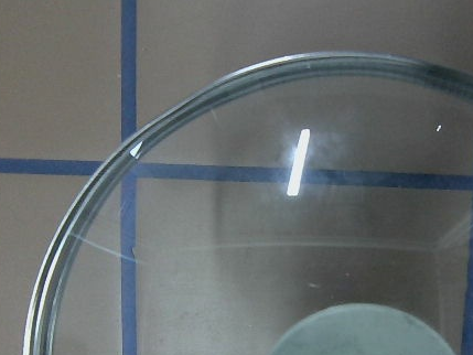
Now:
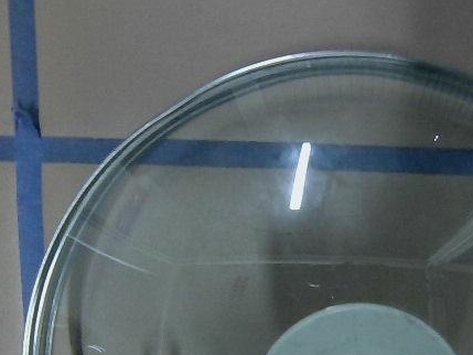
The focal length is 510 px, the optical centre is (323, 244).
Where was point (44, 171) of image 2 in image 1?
[136, 181]
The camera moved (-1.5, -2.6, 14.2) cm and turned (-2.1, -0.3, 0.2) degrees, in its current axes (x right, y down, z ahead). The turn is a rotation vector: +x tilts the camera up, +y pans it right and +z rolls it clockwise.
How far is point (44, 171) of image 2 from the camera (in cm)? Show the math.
In image 1: (136, 181)
Lens distortion: small
Without the rotation = (136, 181) rotated by (2.1, 0.3, -0.2) degrees = (138, 163)
Disparity in x = 138 - 44 = 94 px
Pixels from centre = 138 - 323 = -185 px
Depth = (focal length * move right - pixels from centre * move ahead) / disparity = (510 * (-1.5) - (-185) * 14.2) / 94 = (-765 - (-2627)) / 94 = 1862 / 94 = 19.8 cm
